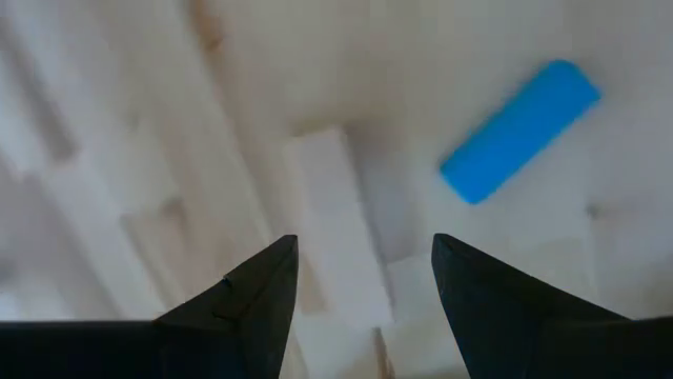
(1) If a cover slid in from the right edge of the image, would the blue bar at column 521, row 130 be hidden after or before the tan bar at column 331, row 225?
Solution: Before
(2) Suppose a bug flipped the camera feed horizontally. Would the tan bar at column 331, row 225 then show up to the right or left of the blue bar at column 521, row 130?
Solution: Right
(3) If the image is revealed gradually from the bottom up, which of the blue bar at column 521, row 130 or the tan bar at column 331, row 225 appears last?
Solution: The blue bar
